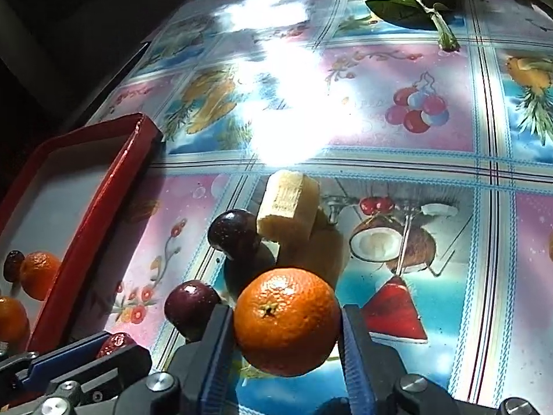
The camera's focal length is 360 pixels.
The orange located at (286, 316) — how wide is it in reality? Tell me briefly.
Maybe 0.035 m.
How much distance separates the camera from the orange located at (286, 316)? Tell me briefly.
Roughly 0.108 m from the viewpoint.
